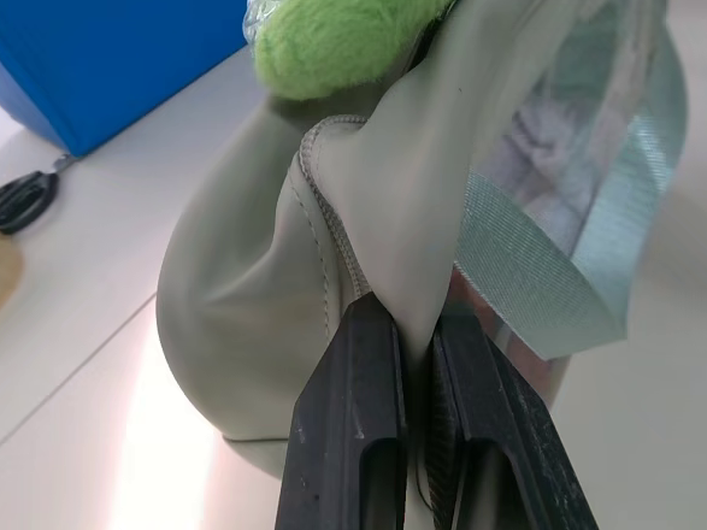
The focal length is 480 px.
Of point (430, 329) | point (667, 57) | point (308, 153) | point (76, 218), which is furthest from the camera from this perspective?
point (76, 218)

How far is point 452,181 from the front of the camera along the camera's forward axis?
7.7 cm

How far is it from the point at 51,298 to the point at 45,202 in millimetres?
115

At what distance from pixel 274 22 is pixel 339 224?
0.143 feet

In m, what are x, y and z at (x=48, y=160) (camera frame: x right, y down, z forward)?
(-0.272, -0.093, 0.426)

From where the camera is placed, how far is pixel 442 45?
0.090 metres

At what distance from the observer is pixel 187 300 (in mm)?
108

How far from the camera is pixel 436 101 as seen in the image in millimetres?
84

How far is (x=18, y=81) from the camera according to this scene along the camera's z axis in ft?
1.193

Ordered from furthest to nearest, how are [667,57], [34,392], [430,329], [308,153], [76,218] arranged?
[76,218] → [34,392] → [667,57] → [308,153] → [430,329]

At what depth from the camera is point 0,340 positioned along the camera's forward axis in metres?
0.297

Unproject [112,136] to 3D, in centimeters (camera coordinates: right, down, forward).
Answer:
(-21.7, -11.6, 43.2)

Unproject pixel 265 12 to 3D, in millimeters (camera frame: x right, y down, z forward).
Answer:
(-18, -53, 101)

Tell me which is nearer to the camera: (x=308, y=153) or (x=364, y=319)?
(x=364, y=319)

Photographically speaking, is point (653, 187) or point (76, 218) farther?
point (76, 218)

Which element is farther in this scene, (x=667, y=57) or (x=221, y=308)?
(x=667, y=57)

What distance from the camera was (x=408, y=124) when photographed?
0.280ft

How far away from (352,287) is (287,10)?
57 millimetres

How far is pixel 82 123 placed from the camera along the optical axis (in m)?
0.409

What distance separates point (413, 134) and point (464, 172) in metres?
0.012

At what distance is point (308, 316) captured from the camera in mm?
105

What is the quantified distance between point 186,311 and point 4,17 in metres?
0.363

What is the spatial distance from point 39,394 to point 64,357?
0.077 feet
